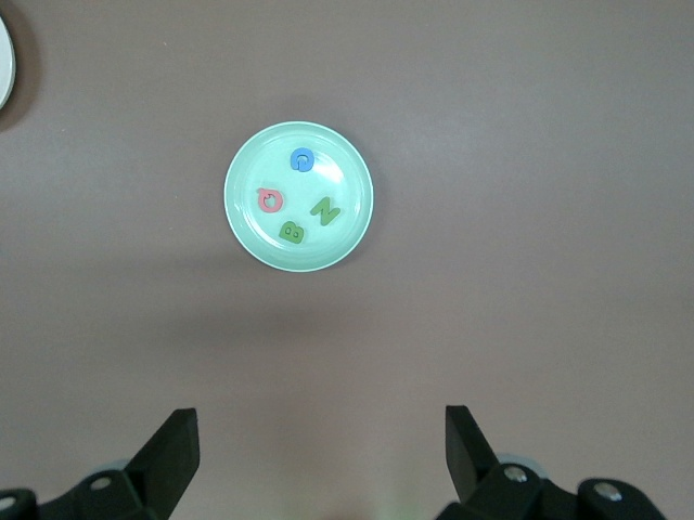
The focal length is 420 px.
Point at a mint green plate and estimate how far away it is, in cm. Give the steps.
Location: (297, 186)
Edge pixels: (298, 121), (298, 271)
Size in the image = 271 - 121 = 150 px
Physical size ≈ 19.8 cm
Depth = focal length * physical size / size in the image = 420 * 19.8 / 150 = 55.4 cm
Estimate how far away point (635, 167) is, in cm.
56.9
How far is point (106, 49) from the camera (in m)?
0.553
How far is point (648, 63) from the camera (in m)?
0.547
